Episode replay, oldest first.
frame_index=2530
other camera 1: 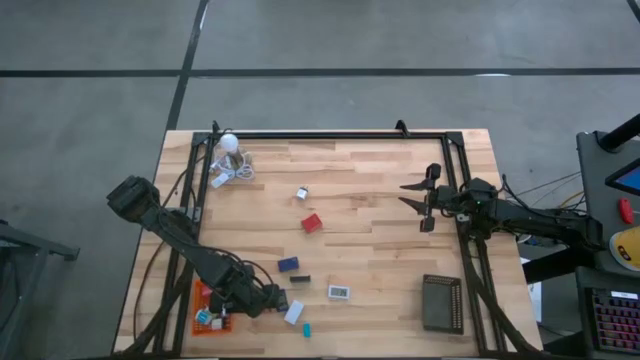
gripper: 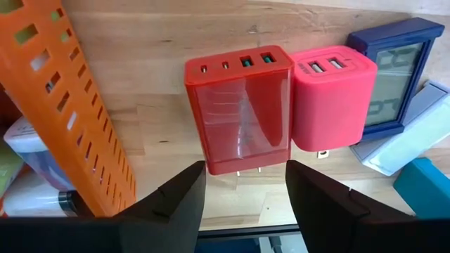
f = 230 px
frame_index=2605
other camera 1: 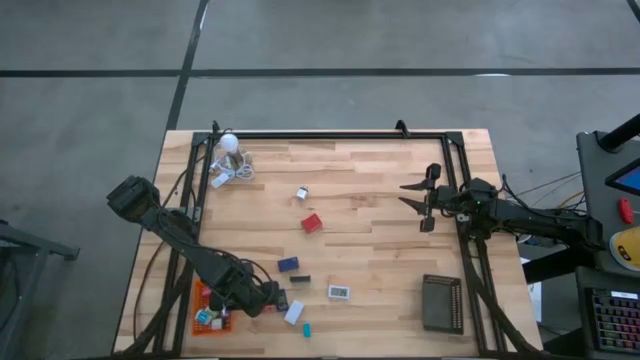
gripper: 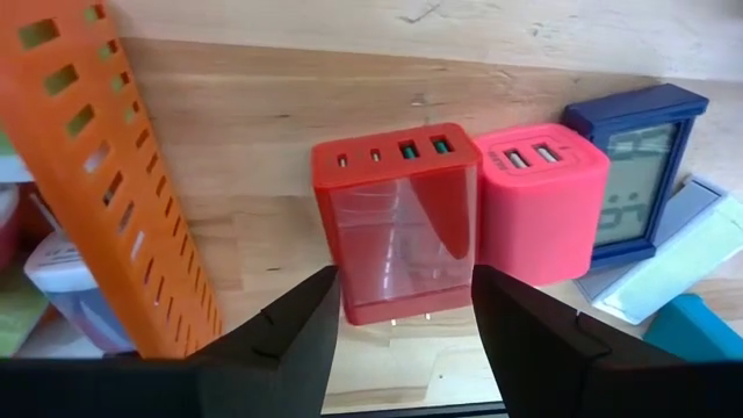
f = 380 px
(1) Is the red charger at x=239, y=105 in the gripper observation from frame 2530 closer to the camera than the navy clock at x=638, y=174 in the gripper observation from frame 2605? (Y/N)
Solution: Y
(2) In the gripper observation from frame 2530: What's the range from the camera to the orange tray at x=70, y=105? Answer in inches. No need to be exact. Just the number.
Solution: 3
